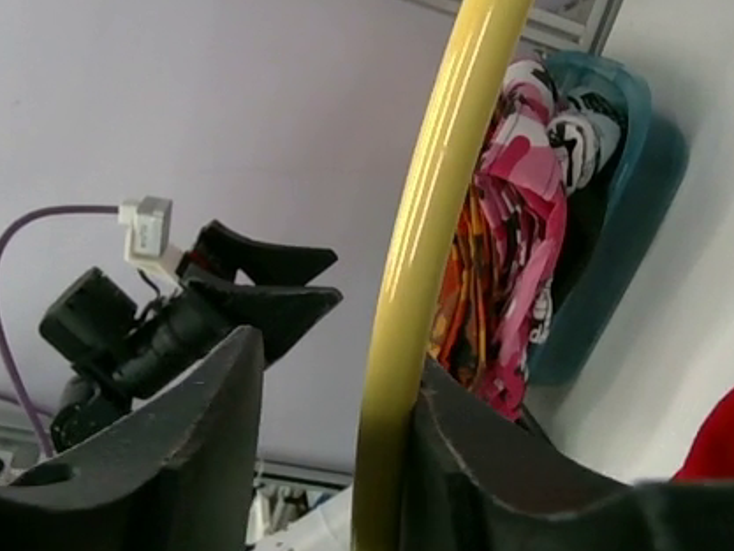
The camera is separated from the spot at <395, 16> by 80.6 centimeters.
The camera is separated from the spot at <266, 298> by 53.8 centimeters.
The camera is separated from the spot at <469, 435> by 8.7 centimeters.
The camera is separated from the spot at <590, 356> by 72.6 centimeters.
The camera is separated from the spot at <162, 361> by 56.3 centimeters.
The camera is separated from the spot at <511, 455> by 8.1 centimeters.
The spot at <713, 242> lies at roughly 60.1 centimeters from the camera.
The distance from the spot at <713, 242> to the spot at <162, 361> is 47.7 centimeters.
